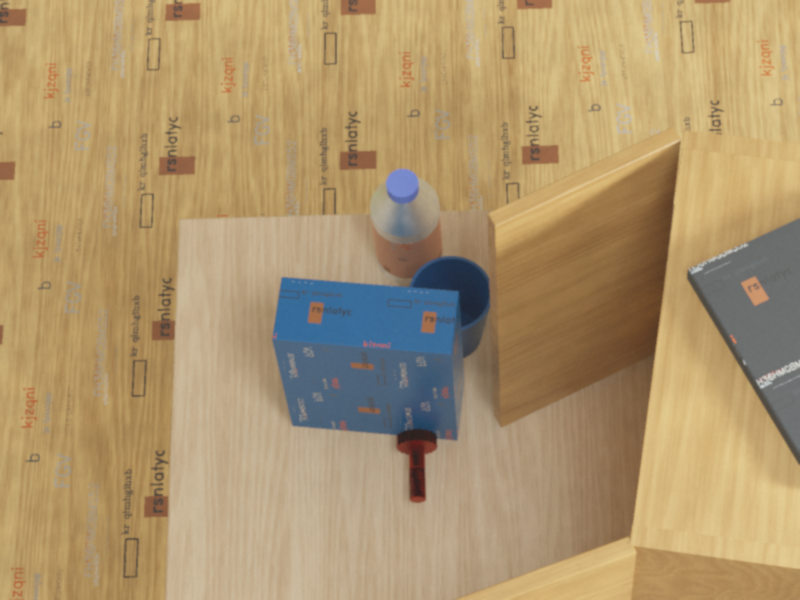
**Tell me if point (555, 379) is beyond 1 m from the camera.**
yes

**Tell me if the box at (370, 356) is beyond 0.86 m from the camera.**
yes

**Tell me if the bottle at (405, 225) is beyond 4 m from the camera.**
no

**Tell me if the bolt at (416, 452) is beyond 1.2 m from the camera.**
yes

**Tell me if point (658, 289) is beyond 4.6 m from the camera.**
no

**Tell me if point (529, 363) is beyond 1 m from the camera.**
yes

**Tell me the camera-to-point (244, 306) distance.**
about 2.31 m

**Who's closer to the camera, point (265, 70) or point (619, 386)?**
point (619, 386)

